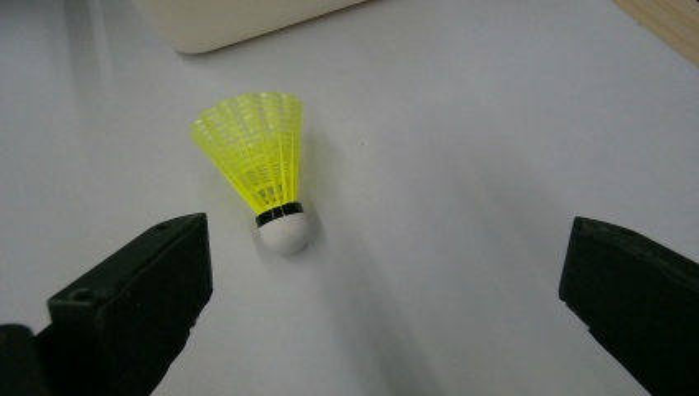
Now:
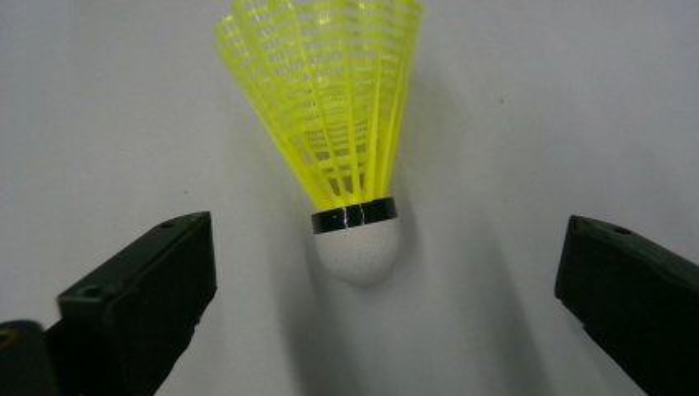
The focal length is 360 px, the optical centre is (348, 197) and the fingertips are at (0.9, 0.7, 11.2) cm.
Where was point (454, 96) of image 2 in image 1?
[334, 145]
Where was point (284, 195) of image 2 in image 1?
[239, 216]
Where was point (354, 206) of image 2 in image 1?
[277, 207]
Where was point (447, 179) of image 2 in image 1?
[335, 191]
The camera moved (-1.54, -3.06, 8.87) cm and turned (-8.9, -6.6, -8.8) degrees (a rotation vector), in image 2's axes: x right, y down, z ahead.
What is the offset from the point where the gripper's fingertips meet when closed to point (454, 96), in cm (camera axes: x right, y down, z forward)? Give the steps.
Same point in image 1: (334, 145)
Lens distortion: small
Corrected for the turn = (334, 145) rotated by (8.9, 6.6, 8.8) degrees = (389, 88)
Shift in x = 389 − 454 = -65 px
Pixels from centre = 389 − 348 = 41 px
Depth = (focal length × move right − pixels from centre × move ahead) ÷ shift = (360 × (-1.54) − 41 × 8.87) ÷ (-65) = (-554.4 − 363.67) ÷ (-65) = -918.07 ÷ (-65) = 14.1 cm
Right of the camera = (x − centre x) × depth ÷ focal length = (454 − 348) × 14.1 ÷ 360 = 4.2 cm
Down from the camera = (y − centre y) × depth ÷ focal length = (96 − 197) × 14.1 ÷ 360 = -4.0 cm
From the fingertips = (right, down, depth) − fingertips = (4.2, -4.0, 14.1) − (0.9, 0.7, 11.2) = (3.3, -4.7, 2.9) cm
If I closed now, would that point be between the fingertips? no
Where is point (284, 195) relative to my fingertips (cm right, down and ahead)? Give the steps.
Same point in image 1: (239, 216)
Lens distortion: small
Corrected for the turn = (239, 216) rotated by (8.9, 6.6, 8.8) degrees = (285, 147)
Shift in y = 147 − 195 = -48 px
Pixels from centre = 147 − 197 = -50 px
Depth = (focal length × move down − pixels from centre × move ahead) ÷ shift = (360 × (-3.06) − (-50) × 8.87) ÷ (-48) = (-1101.6 − (-443.5)) ÷ (-48) = -658.1 ÷ (-48) = 13.7 cm
Right of the camera = (x − centre x) × depth ÷ focal length = (284 − 348) × 13.7 ÷ 360 = -2.4 cm
Down from the camera = (y − centre y) × depth ÷ focal length = (195 − 197) × 13.7 ÷ 360 = -0.1 cm
From the fingertips = (right, down, depth) − fingertips = (-2.4, -0.1, 13.7) − (0.9, 0.7, 11.2) = (-3.3, -0.8, 2.5) cm
If I closed now, would that point be between the fingertips? no
